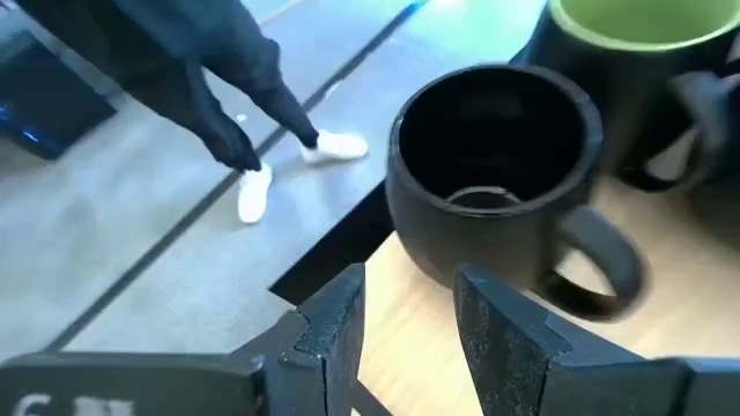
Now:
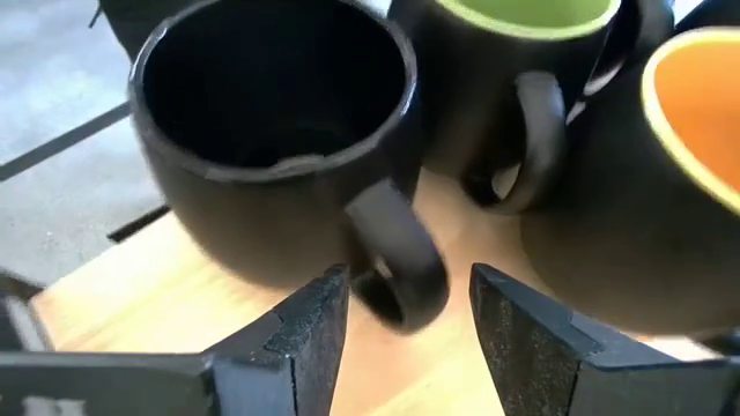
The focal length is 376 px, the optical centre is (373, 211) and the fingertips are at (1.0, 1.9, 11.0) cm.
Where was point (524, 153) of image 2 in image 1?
[691, 139]
